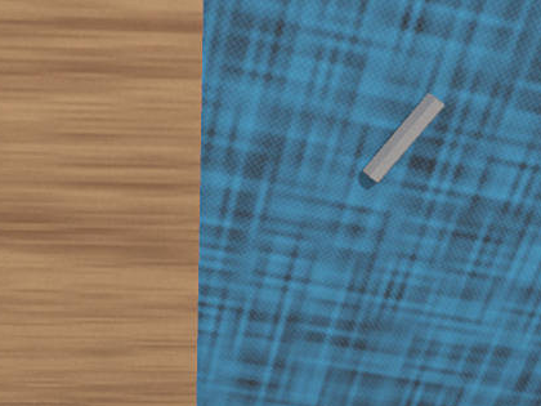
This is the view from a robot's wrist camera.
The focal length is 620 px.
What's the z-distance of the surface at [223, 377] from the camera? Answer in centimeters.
Looks like 23.1cm.
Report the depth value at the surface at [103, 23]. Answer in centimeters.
Depth: 18.2cm.
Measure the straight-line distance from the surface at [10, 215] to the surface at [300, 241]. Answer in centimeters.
I'd say 9.7cm.
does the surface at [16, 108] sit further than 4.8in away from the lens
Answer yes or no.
Yes.
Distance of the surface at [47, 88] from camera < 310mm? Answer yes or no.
Yes.
